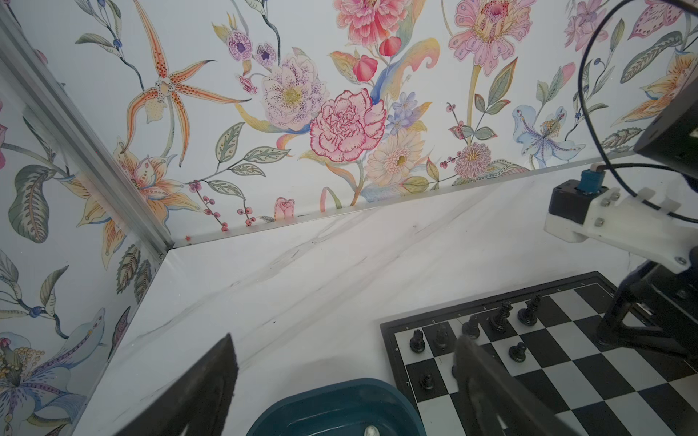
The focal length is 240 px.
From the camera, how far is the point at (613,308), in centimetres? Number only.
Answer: 21.8
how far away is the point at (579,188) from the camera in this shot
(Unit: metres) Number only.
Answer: 0.221
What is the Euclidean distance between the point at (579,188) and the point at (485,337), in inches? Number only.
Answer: 7.3
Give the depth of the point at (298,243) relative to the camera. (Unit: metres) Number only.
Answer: 0.487
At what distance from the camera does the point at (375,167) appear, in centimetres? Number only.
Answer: 55.0
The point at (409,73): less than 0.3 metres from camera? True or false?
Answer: False.
